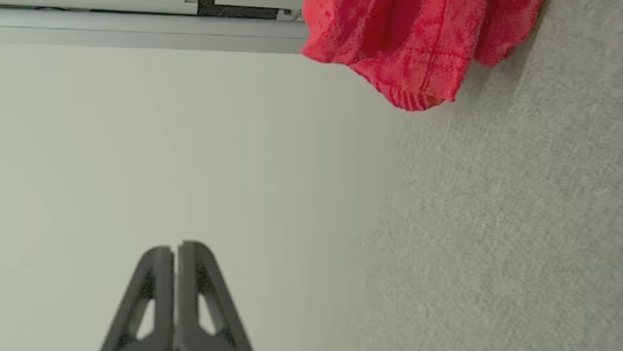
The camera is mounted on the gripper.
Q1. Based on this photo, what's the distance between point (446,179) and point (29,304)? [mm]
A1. 685 mm

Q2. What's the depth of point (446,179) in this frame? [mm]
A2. 311 mm

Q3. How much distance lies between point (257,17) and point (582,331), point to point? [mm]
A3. 515 mm

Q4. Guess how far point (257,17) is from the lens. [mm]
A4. 649 mm

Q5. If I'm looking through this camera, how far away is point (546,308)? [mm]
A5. 229 mm

